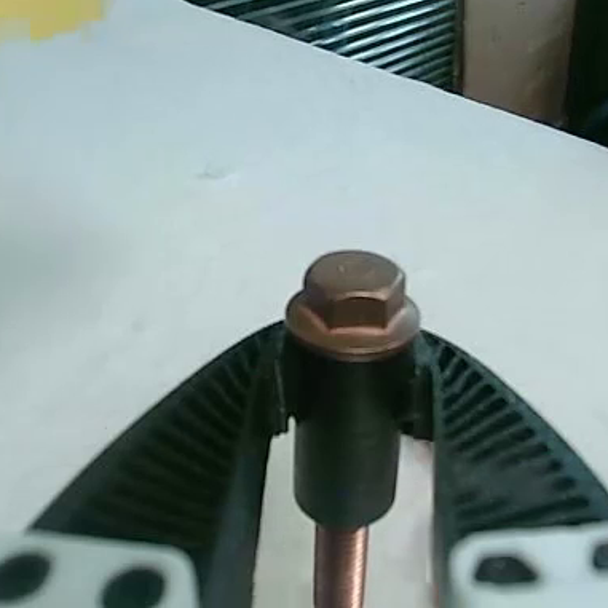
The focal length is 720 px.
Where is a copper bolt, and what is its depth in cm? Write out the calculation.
Position in the image: (339, 564)
Edge pixels: (314, 567), (365, 568)
Apparent span = sqrt((365 - 314)^2 + (568 - 567)^2) = 51 px
Physical span: about 1.0 cm
Distance from the camera = focal length * physical span / apparent span = 720 * 1.0 / 51 = 14.1 cm
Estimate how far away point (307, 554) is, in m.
0.227
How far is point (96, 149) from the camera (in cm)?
45.7
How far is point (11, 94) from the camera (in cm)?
52.4
